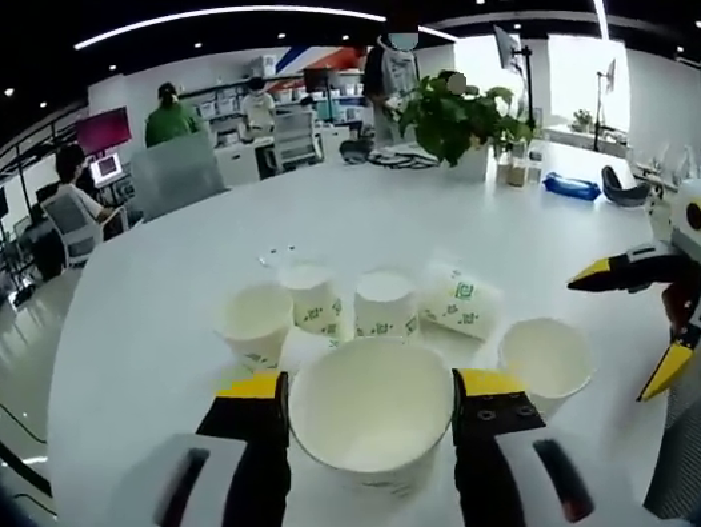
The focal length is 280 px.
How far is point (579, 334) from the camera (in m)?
0.149
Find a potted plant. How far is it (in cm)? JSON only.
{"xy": [456, 126], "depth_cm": 66.7}
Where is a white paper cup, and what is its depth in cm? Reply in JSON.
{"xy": [384, 299], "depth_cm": 21.9}
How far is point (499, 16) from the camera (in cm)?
354.7
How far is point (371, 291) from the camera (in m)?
0.229
